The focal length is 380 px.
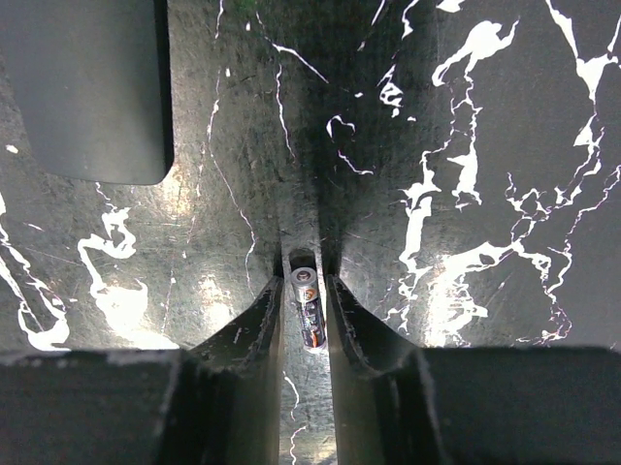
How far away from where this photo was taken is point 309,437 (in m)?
0.230

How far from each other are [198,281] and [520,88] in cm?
12.7

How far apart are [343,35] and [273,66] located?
0.067ft

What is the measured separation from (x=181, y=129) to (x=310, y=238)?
56mm

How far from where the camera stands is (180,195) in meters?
0.125

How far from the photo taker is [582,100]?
4.35 inches

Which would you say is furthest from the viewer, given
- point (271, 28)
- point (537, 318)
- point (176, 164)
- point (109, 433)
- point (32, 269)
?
point (537, 318)

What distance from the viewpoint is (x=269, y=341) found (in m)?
0.101

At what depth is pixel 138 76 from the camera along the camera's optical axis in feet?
0.323

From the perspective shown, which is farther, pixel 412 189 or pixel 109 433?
pixel 412 189

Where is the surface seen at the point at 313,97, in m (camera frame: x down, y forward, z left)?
(-0.039, 0.107, 0.000)

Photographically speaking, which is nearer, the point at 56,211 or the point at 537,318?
the point at 56,211

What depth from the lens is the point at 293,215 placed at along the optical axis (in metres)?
0.132

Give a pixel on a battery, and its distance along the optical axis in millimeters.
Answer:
[309, 320], 152 millimeters

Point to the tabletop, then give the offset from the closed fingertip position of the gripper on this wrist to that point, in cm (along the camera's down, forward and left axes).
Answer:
(466, 145), offset (-4.8, -3.1, -4.9)

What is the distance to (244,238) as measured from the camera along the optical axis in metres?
0.137

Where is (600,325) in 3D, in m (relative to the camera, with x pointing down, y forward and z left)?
(0.041, 0.174, -0.132)

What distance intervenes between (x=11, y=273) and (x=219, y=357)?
0.121m

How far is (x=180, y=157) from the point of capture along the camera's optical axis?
4.61 inches
